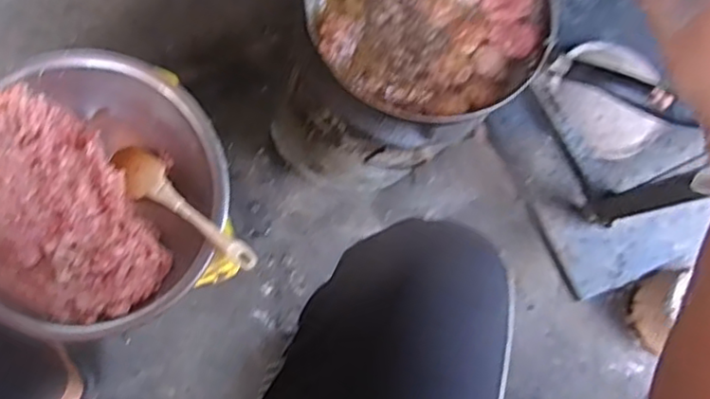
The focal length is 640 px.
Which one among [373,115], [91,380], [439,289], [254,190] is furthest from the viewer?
[254,190]

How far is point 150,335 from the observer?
95.2cm

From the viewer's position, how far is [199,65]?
41.78 inches

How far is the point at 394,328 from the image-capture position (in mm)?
590

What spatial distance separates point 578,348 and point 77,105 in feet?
2.870

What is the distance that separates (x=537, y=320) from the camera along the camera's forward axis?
3.739 feet

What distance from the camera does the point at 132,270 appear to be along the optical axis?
2.115 feet

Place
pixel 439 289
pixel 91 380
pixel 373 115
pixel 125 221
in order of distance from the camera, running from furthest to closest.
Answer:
pixel 91 380
pixel 373 115
pixel 125 221
pixel 439 289

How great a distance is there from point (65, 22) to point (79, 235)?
0.480 m

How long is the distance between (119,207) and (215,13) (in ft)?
1.691

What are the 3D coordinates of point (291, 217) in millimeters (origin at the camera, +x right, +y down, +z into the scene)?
(-110, 30, 1056)

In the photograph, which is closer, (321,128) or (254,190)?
(321,128)

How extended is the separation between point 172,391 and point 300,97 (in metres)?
0.497

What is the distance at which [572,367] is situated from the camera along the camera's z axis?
1.135m

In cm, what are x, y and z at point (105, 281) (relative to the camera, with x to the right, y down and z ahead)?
(-26.4, 8.8, 63.6)

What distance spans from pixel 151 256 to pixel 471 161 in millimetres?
605

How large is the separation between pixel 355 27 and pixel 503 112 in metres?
0.358

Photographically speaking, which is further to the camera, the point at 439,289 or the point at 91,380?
the point at 91,380

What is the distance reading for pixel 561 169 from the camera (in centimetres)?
104.3

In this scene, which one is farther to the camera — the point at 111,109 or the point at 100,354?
the point at 100,354

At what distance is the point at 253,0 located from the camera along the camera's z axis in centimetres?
108.5

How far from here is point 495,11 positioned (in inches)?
32.39

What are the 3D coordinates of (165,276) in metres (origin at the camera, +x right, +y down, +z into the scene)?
(-0.212, 0.086, 0.685)
